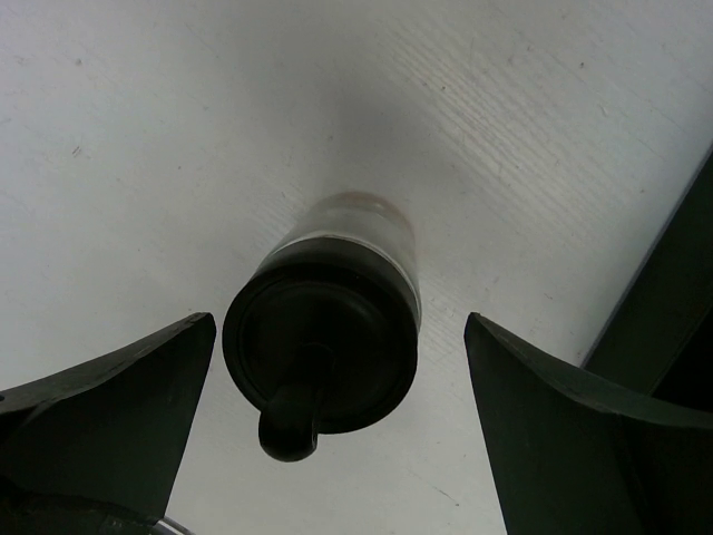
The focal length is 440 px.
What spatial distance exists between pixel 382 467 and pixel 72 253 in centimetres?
23.2

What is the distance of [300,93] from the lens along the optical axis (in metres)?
0.21

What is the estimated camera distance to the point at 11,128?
0.23m

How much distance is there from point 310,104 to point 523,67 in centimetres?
10.0

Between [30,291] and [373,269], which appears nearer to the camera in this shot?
[373,269]

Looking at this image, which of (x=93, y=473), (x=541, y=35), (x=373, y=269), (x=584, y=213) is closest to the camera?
(x=93, y=473)

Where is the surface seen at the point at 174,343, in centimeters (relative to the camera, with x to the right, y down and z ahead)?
(-4.9, 1.9, 11.7)

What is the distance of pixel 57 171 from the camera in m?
0.24

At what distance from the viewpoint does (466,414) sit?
0.864ft

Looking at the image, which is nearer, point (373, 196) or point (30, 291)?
point (373, 196)

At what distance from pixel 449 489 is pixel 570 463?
0.24m

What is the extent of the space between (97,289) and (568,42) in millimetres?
282

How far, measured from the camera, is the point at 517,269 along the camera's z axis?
0.752ft

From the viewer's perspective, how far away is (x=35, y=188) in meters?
0.24

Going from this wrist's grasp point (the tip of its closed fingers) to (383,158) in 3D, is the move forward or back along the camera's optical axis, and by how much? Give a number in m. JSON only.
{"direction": "forward", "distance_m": 0.067}

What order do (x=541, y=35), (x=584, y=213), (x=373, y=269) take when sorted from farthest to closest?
(x=584, y=213) > (x=541, y=35) > (x=373, y=269)

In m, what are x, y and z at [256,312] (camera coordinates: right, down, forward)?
(-0.031, 0.012, 0.135)

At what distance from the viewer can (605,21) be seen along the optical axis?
18.7 centimetres

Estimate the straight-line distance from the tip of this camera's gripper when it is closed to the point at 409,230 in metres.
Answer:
0.09

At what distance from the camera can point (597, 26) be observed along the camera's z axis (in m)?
0.19

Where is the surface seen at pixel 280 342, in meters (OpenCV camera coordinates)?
(-0.024, 0.021, 0.137)

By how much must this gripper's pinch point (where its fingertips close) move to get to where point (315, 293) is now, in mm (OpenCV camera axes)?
(-6, -11, -20)

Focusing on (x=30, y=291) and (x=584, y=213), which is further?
(x=30, y=291)

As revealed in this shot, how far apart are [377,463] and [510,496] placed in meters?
0.19

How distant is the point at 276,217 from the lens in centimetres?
23.3

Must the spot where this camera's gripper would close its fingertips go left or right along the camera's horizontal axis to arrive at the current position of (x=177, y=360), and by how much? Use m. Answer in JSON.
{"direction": "left", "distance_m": 0.043}

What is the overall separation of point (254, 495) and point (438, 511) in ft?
0.42
